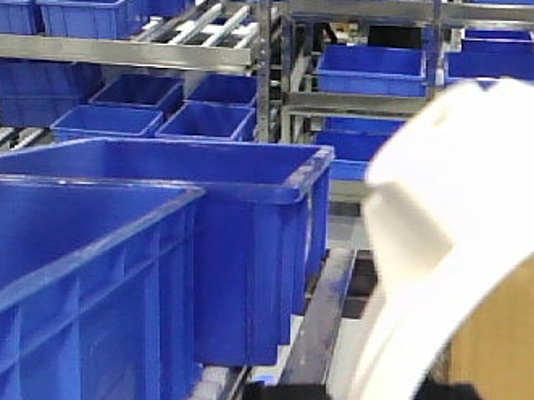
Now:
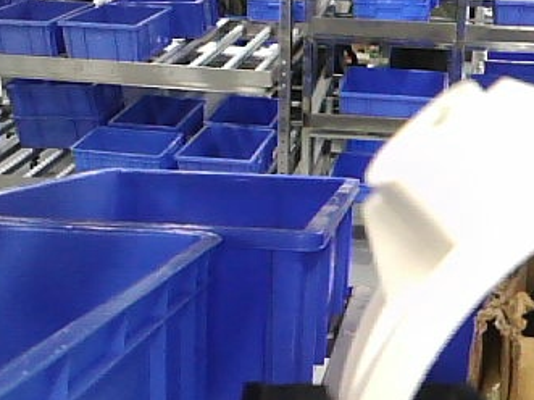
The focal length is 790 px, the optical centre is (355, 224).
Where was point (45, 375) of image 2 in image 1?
[62, 285]
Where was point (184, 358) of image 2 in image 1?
[174, 297]
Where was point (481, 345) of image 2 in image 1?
hidden
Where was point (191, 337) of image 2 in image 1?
[179, 279]
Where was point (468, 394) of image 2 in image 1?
on the gripper
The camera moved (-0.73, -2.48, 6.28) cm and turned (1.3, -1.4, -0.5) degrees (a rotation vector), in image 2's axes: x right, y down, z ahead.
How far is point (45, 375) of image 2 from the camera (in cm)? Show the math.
In image 1: (62, 285)
Lens distortion: small
With the camera's turn undone = (62, 285) rotated by (-1.3, 1.4, 0.5) degrees = (83, 300)
Parallax in y = 300 − 375 = -75 px
Pixels from centre = 300 − 224 = 76 px
Depth = (focal length × move down − pixels from centre × move ahead) / parallax = (790 × (-2.48) − 76 × 6.28) / (-75) = (-1959.2 − 477.28) / (-75) = -2436.48 / (-75) = 32.5 cm
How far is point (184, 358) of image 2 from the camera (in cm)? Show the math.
In image 1: (174, 297)
Lens distortion: small
With the camera's turn undone = (174, 297) rotated by (-1.3, 1.4, 0.5) degrees = (193, 313)
Parallax in y = 313 − 358 = -45 px
Pixels from centre = 313 − 224 = 89 px
Depth = (focal length × move down − pixels from centre × move ahead) / parallax = (790 × (-2.48) − 89 × 6.28) / (-45) = (-1959.2 − 558.92) / (-45) = -2518.12 / (-45) = 56.0 cm
